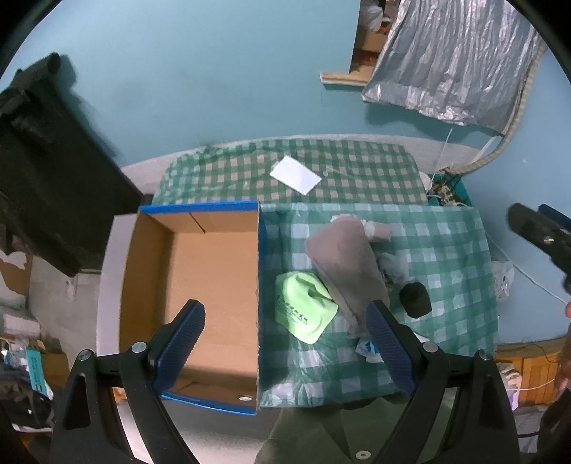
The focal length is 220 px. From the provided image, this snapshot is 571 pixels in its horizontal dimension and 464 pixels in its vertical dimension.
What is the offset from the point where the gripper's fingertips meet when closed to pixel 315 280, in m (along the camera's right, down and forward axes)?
(0.054, 0.035, 0.242)

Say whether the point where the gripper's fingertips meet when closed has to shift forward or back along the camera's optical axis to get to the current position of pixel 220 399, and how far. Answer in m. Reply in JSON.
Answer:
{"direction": "forward", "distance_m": 0.114}

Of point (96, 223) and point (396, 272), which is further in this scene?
point (96, 223)

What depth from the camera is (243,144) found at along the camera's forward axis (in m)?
0.89

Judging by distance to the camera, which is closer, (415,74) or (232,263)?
(232,263)

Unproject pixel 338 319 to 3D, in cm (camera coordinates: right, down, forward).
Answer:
(9.5, 13.9, 36.0)

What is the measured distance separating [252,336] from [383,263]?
10.34 inches

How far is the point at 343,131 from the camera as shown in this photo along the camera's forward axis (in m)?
0.87

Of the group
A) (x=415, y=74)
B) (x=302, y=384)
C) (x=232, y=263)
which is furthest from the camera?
(x=415, y=74)

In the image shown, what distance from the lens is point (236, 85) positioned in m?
0.62

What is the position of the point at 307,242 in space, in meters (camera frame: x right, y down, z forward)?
(0.041, 0.003, 0.395)

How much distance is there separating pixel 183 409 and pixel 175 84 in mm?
1210

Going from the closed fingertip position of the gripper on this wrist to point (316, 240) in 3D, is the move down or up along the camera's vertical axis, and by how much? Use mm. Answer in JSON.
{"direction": "up", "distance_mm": 35}

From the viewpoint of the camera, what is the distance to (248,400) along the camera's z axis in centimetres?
26.2

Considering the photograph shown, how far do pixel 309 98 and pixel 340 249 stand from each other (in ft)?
2.12

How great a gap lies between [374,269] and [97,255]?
1.07 metres

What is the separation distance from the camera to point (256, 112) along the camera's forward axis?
29.42 inches

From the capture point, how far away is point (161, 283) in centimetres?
38.4

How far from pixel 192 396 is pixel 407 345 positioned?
11.93 inches

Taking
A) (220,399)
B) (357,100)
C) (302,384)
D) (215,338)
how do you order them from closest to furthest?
(220,399) < (302,384) < (215,338) < (357,100)

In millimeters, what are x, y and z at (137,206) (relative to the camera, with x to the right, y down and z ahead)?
(-854, -194, 1053)

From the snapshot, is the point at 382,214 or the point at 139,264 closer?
the point at 139,264

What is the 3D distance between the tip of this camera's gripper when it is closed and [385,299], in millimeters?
250

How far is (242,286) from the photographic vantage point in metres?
0.38

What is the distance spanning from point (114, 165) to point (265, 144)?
0.79 m

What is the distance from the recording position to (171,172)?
88.9 centimetres

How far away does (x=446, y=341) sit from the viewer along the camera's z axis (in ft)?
1.07
